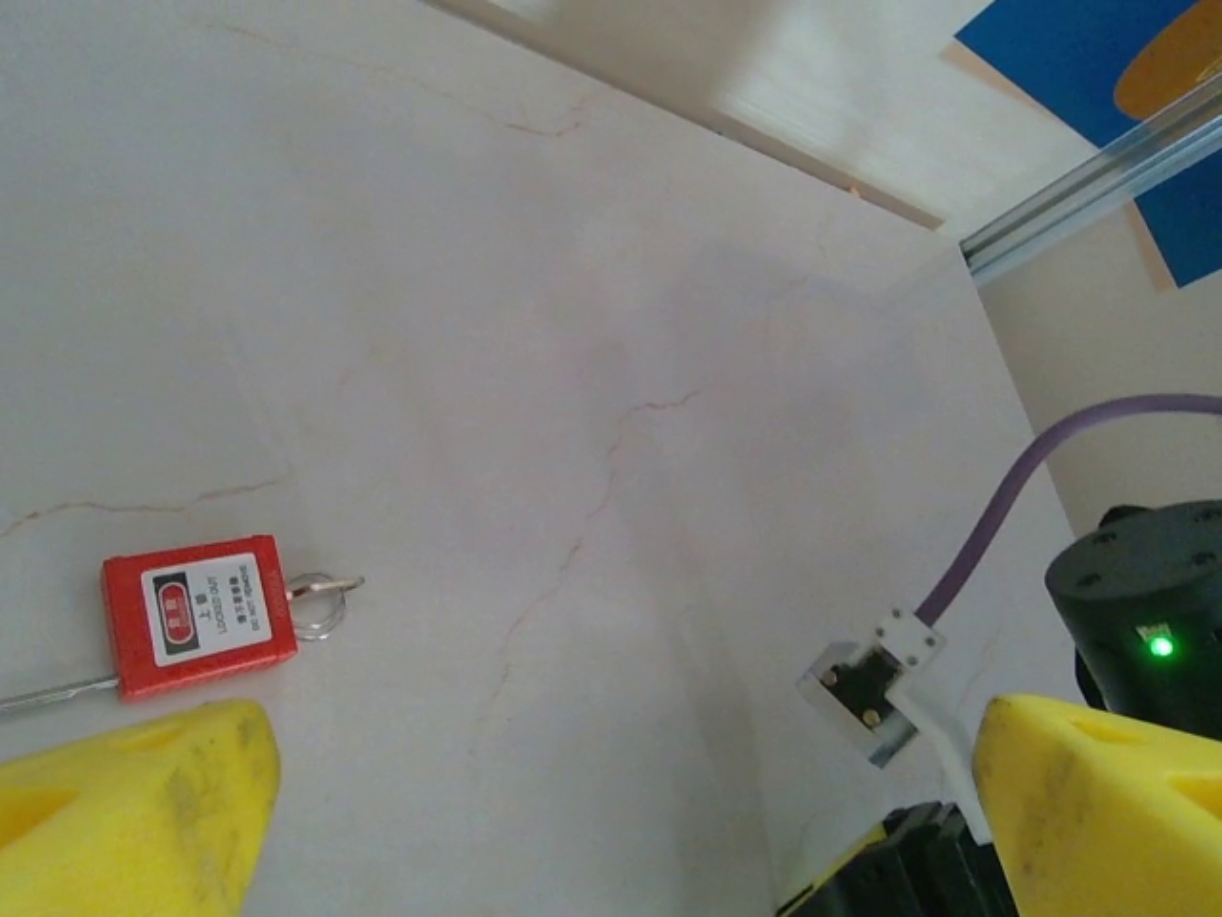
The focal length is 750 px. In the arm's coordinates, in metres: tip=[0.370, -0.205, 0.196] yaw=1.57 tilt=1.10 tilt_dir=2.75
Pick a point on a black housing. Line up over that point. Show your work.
Black housing: pixel (1146, 612)
Going straight down, the gripper lands at: (262, 824)
Offset right in the picture ~ 0.159 m
Offset up in the picture ~ 0.042 m
Picture right, in the arm's axes = (cos(yaw), sin(yaw)) = (cos(1.57), sin(1.57)) = (0.001, 1.000)
Picture up, in the arm's axes = (-sin(yaw), cos(yaw)) = (-1.000, 0.001)
Move = offset right * picture right + offset up * picture up = 0.159 * (0.001, 1.000) + 0.042 * (-1.000, 0.001) = (-0.042, 0.159) m
Target = tip + move = (0.370, -0.205) + (-0.042, 0.159) = (0.328, -0.046) m
Distance to move = sqrt((-0.042)**2 + 0.159**2) = 0.164 m
Lined up before moving (within 0.02 m)? 0.164 >= 0.02, so no
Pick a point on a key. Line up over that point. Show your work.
Key: pixel (321, 608)
Going straight down, the gripper lands at: (262, 824)
Offset right in the picture ~ 0.005 m
Offset up in the picture ~ 0.066 m
Picture right, in the arm's axes = (cos(yaw), sin(yaw)) = (cos(1.57), sin(1.57)) = (0.001, 1.000)
Picture up, in the arm's axes = (-sin(yaw), cos(yaw)) = (-1.000, 0.001)
Move = offset right * picture right + offset up * picture up = 0.005 * (0.001, 1.000) + 0.066 * (-1.000, 0.001) = (-0.066, 0.005) m
Target = tip + move = (0.370, -0.205) + (-0.066, 0.005) = (0.304, -0.200) m
Distance to move = sqrt((-0.066)**2 + 0.005**2) = 0.066 m
Lined up before moving (within 0.02 m)? 0.066 >= 0.02, so no
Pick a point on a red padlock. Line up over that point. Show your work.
Red padlock: pixel (197, 623)
Going straight down, the gripper lands at: (262, 824)
Offset right in the picture ~ -0.033 m
Offset up in the picture ~ 0.049 m
Picture right, in the arm's axes = (cos(yaw), sin(yaw)) = (cos(1.57), sin(1.57)) = (0.001, 1.000)
Picture up, in the arm's axes = (-sin(yaw), cos(yaw)) = (-1.000, 0.001)
Move = offset right * picture right + offset up * picture up = -0.033 * (0.001, 1.000) + 0.049 * (-1.000, 0.001) = (-0.049, -0.033) m
Target = tip + move = (0.370, -0.205) + (-0.049, -0.033) = (0.321, -0.238) m
Distance to move = sqrt((-0.049)**2 + (-0.033)**2) = 0.059 m
Lined up before moving (within 0.02 m)? 0.059 >= 0.02, so no
